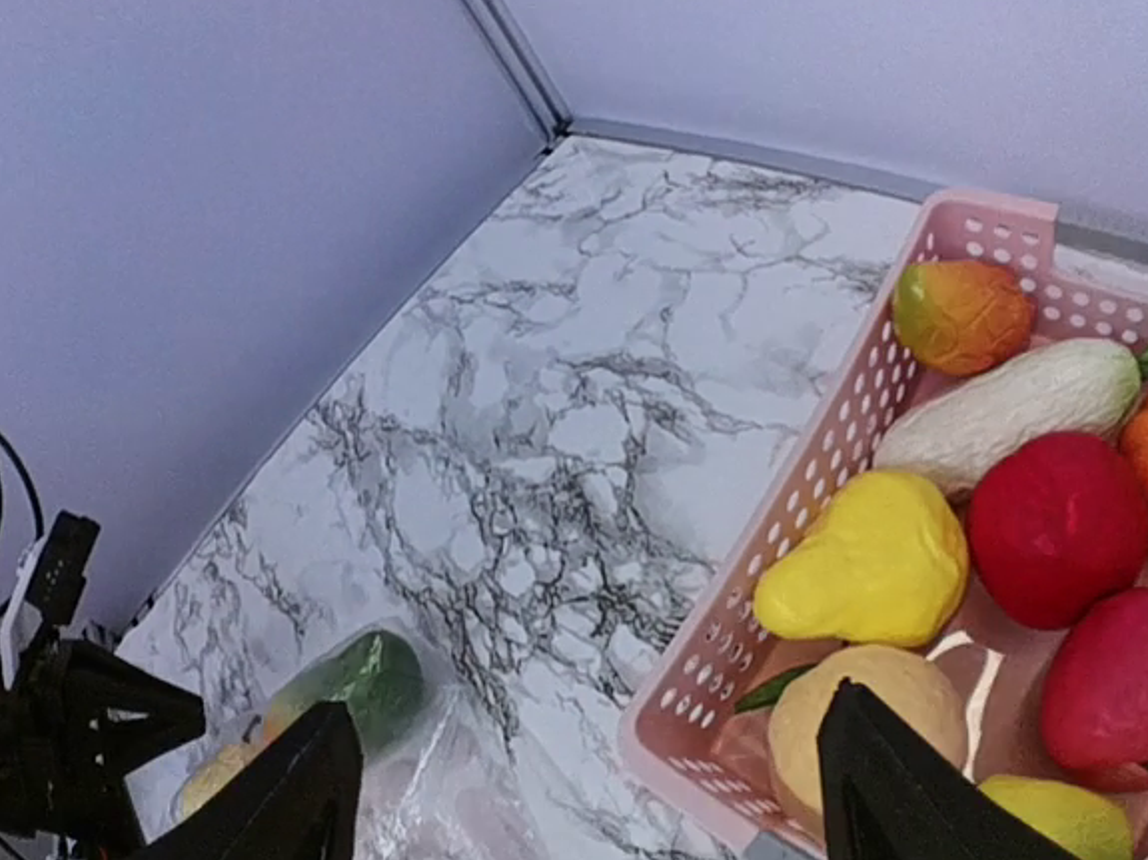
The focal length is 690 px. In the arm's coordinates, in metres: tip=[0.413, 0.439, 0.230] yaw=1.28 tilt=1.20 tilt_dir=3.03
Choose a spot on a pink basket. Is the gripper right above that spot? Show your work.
Pink basket: pixel (691, 687)
Going straight down, the gripper lands at: (780, 801)
Error right in the image ≈ -0.028 m
Error up in the image ≈ 0.048 m
Image right, in the arm's axes = (cos(yaw), sin(yaw)) = (cos(1.28), sin(1.28)) = (0.287, 0.958)
Image up, in the arm's axes = (-sin(yaw), cos(yaw)) = (-0.958, 0.287)
Move = error right × image right + error up × image up = -0.028 × (0.287, 0.958) + 0.048 × (-0.958, 0.287) = (-0.054, -0.013) m
Goal = tip + move = (0.413, 0.439) + (-0.054, -0.013) = (0.359, 0.426) m
Length of the move = √((-0.054)² + (-0.013)²) = 0.056 m
Lined up (within 0.02 m)? 0.056 ≥ 0.02, so no
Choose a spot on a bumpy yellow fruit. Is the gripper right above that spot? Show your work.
Bumpy yellow fruit: pixel (877, 573)
Going straight down, the gripper lands at: (780, 801)
Error right in the image ≈ 0.049 m
Error up in the image ≈ 0.074 m
Image right, in the arm's axes = (cos(yaw), sin(yaw)) = (cos(1.28), sin(1.28)) = (0.287, 0.958)
Image up, in the arm's axes = (-sin(yaw), cos(yaw)) = (-0.958, 0.287)
Move = error right × image right + error up × image up = 0.049 × (0.287, 0.958) + 0.074 × (-0.958, 0.287) = (-0.057, 0.068) m
Goal = tip + move = (0.413, 0.439) + (-0.057, 0.068) = (0.356, 0.507) m
Length of the move = √((-0.057)² + 0.068²) = 0.089 m
Lined up (within 0.02 m)? 0.089 ≥ 0.02, so no
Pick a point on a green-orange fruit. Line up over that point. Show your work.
Green-orange fruit: pixel (961, 312)
Going straight down, the gripper lands at: (780, 801)
Error right in the image ≈ 0.114 m
Error up in the image ≈ 0.168 m
Image right, in the arm's axes = (cos(yaw), sin(yaw)) = (cos(1.28), sin(1.28)) = (0.287, 0.958)
Image up, in the arm's axes = (-sin(yaw), cos(yaw)) = (-0.958, 0.287)
Move = error right × image right + error up × image up = 0.114 × (0.287, 0.958) + 0.168 × (-0.958, 0.287) = (-0.128, 0.157) m
Goal = tip + move = (0.413, 0.439) + (-0.128, 0.157) = (0.285, 0.596) m
Length of the move = √((-0.128)² + 0.157²) = 0.203 m
Lined up before moving (within 0.02 m)? 0.203 ≥ 0.02, so no
